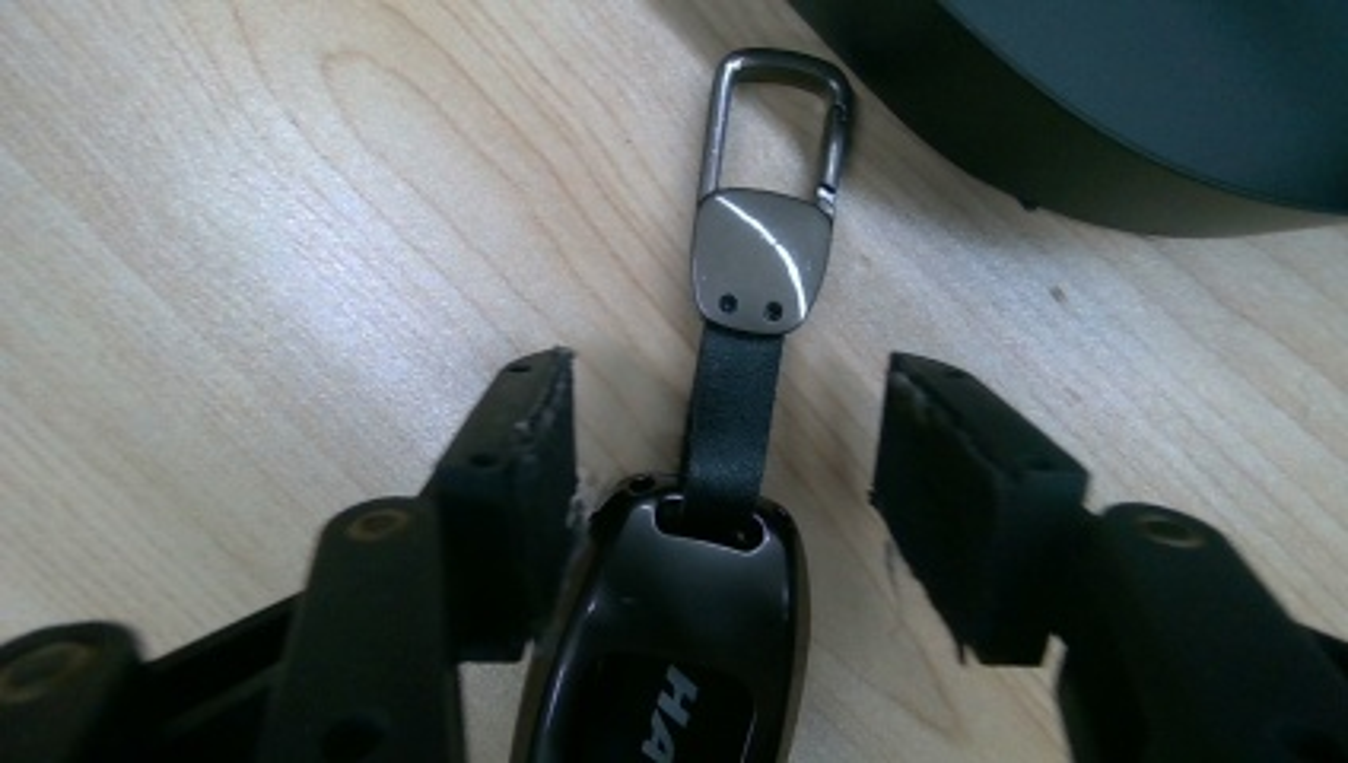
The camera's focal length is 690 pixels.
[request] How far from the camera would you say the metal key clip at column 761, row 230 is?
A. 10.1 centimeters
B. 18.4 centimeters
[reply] A.
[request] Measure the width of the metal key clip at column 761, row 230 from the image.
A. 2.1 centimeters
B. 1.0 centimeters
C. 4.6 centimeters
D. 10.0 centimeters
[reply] A.
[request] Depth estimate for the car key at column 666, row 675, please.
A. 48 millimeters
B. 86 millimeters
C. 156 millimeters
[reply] B.
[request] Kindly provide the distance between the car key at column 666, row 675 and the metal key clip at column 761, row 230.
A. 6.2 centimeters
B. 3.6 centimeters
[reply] A.
